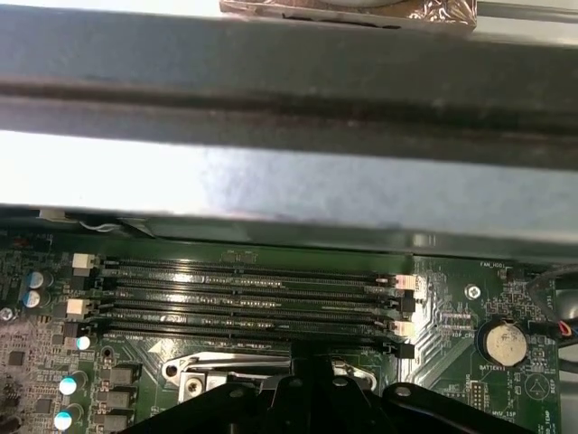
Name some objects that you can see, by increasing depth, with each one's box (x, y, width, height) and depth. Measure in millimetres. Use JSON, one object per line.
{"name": "cylindrical capacitor", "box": [54, 403, 30, 28], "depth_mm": 159}
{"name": "cylindrical capacitor", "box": [59, 371, 29, 25], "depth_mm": 161}
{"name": "cylindrical capacitor", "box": [76, 335, 15, 16], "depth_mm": 164}
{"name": "green motherboard", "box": [0, 231, 560, 203], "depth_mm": 164}
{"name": "cylindrical capacitor", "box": [22, 290, 29, 18], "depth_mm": 166}
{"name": "cylindrical capacitor", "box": [26, 270, 28, 19], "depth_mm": 167}
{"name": "black memory slot", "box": [103, 328, 187, 26], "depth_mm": 172}
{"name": "black memory slot", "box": [104, 320, 292, 28], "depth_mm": 173}
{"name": "black memory slot", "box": [94, 308, 293, 28], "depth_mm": 173}
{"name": "black cable", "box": [526, 264, 52, 59], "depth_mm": 180}
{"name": "black cable", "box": [558, 336, 20, 13], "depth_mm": 188}

